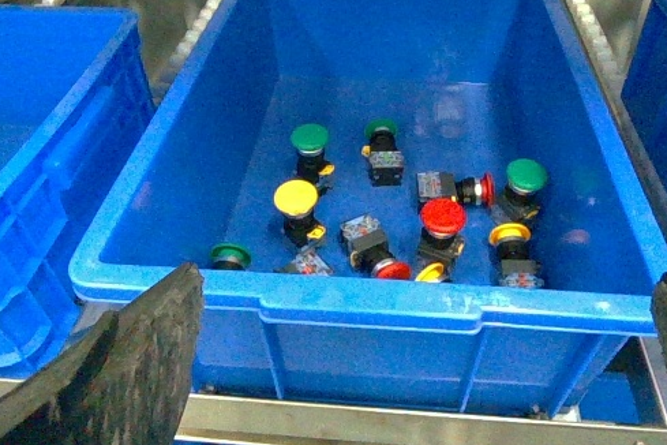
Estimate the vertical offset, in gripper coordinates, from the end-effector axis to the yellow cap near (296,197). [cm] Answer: down 21.9
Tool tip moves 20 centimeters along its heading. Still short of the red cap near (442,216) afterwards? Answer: yes
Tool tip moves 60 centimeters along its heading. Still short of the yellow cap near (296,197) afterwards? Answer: no
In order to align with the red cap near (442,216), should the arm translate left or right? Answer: right
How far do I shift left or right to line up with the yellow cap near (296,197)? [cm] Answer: left 7.8
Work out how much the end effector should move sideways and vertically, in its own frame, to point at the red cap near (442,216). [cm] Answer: right 5.7; down 22.0
